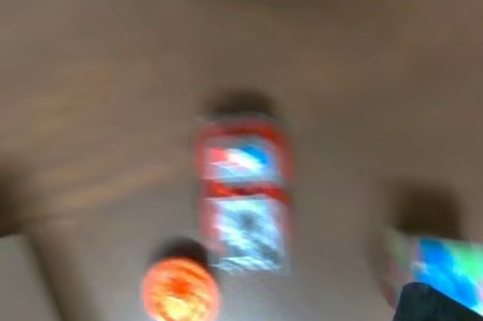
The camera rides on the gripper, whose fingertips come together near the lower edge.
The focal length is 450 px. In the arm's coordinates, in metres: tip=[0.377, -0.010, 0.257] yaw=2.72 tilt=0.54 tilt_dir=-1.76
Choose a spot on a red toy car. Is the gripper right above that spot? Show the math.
Red toy car: at (244, 167)
Where the gripper would land: (227, 231)
Gap right in the image ≈ 0.012 m
Gap up in the image ≈ 0.042 m
Image right, in the arm's axes = (cos(yaw), sin(yaw)) = (cos(2.72), sin(2.72)) = (-0.912, 0.409)
Image up, in the arm's axes = (-sin(yaw), cos(yaw)) = (-0.409, -0.912)
Move = gap right · image right + gap up · image up = 0.012 · (-0.912, 0.409) + 0.042 · (-0.409, -0.912) = (-0.028, -0.033) m
New position = tip + move = (0.377, -0.010) + (-0.028, -0.033) = (0.349, -0.043) m
Length of the move = √((-0.028)² + (-0.033)²) = 0.043 m
Lined up (within 0.02 m)? 0.043 ≥ 0.02, so no
